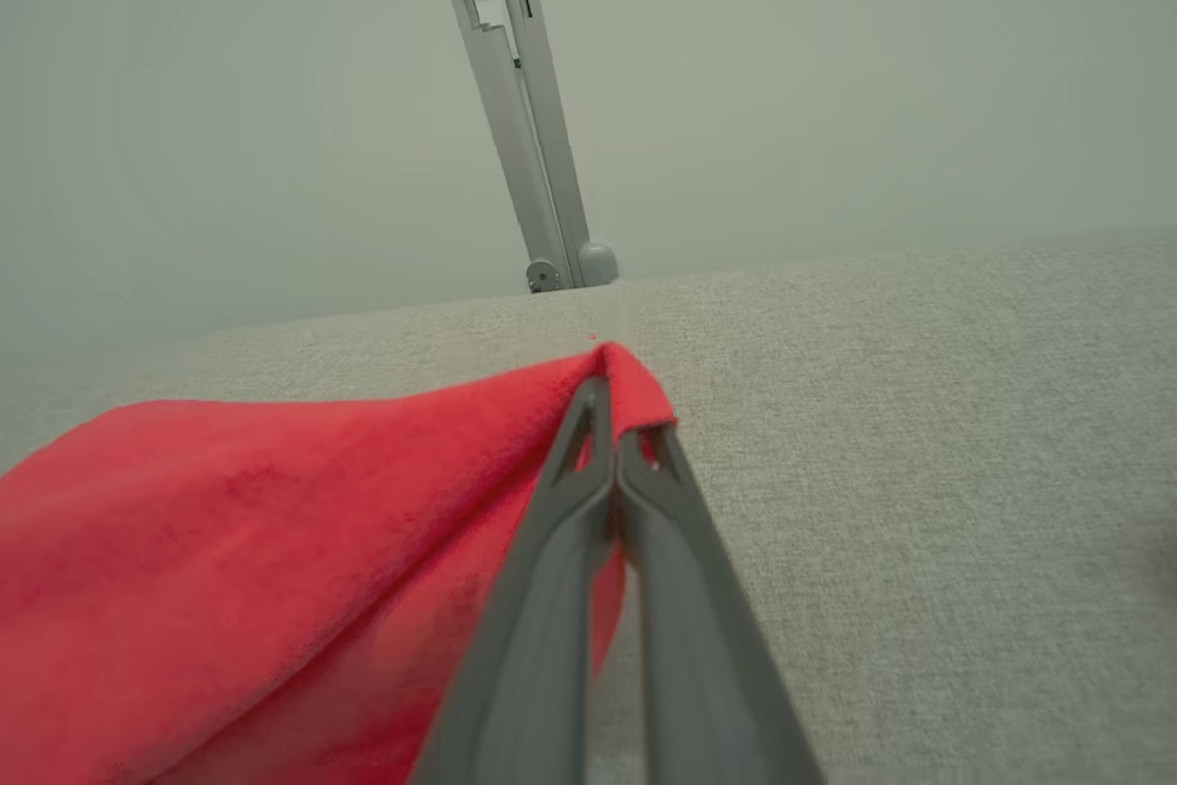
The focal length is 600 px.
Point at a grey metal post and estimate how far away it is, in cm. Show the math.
Position in the image: (529, 107)
Opposite edges: (483, 108), (558, 87)
Apparent size = sqrt((558 - 483)^2 + (108 - 87)^2) = 78 px
Actual size ≈ 7.2 cm
Depth = focal length * actual size / apparent size = 600 * 7.2 / 78 = 55.4 cm
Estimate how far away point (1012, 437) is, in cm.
20.1
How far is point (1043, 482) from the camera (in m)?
0.185
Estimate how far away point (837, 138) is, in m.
0.549
